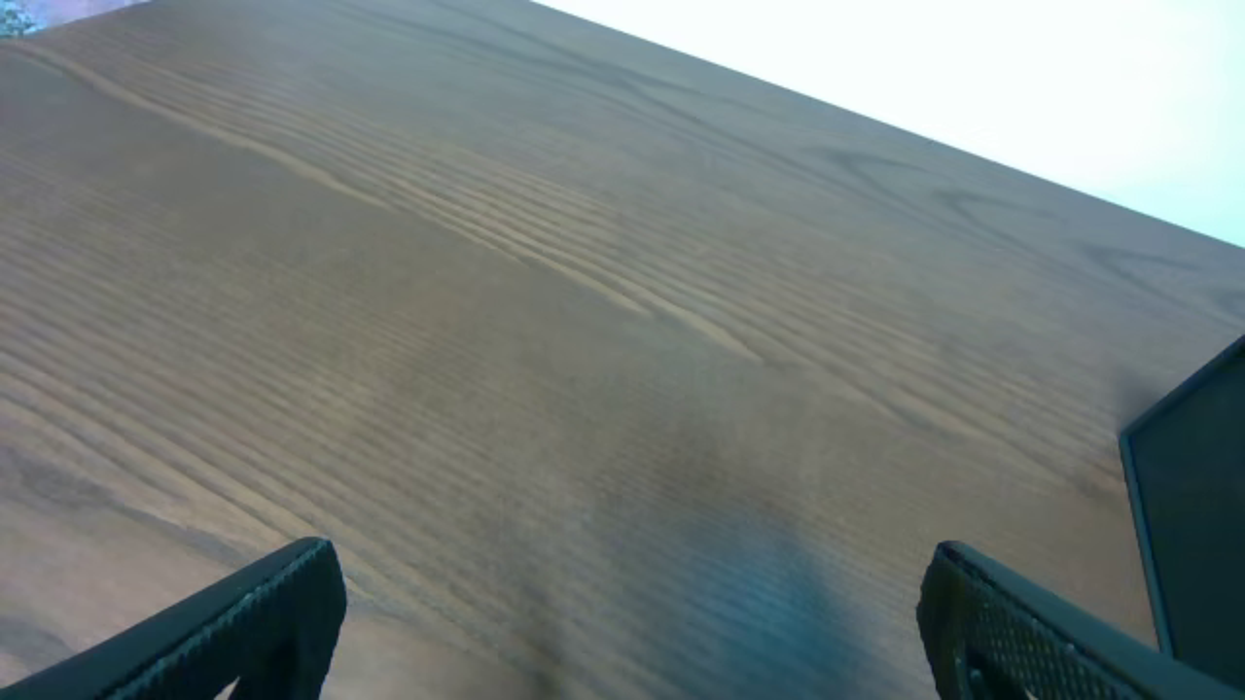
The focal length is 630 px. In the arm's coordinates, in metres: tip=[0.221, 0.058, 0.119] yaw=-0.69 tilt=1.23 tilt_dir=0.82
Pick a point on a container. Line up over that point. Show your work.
Container: at (1197, 508)
Where the gripper would land: below the image
Error right in the image ≈ 0.260 m
Error up in the image ≈ 0.095 m
Image right, in the arm's axes = (cos(yaw), sin(yaw)) = (cos(-0.69), sin(-0.69)) = (0.771, -0.637)
Image up, in the arm's axes = (-sin(yaw), cos(yaw)) = (0.637, 0.771)
Move = error right × image right + error up × image up = 0.260 × (0.771, -0.637) + 0.095 × (0.637, 0.771) = (0.261, -0.092) m
Goal = tip + move = (0.221, 0.058) + (0.261, -0.092) = (0.482, -0.034) m
Length of the move = √(0.261² + (-0.092)²) = 0.277 m
Lined up already (within 0.02 m)? 0.277 ≥ 0.02, so no
